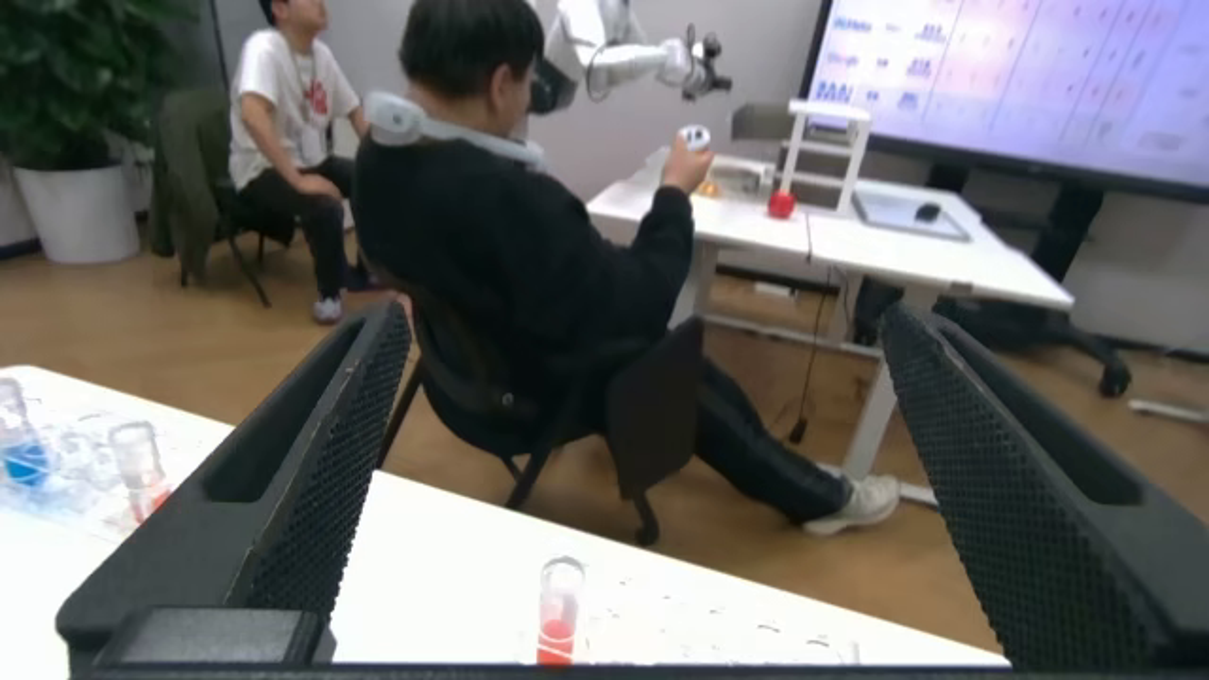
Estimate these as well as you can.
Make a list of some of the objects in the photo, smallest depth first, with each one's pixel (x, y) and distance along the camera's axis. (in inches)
black chair: [650, 393]; 44.5 in
red apple: [781, 204]; 67.8 in
white plastic stand: [820, 127]; 68.4 in
gray mouse pad: [875, 210]; 74.6 in
large display screen: [1119, 89]; 89.0 in
green potted plant: [82, 80]; 89.5 in
black chair: [193, 148]; 92.1 in
white plant pot: [85, 216]; 103.1 in
black chair: [998, 325]; 105.5 in

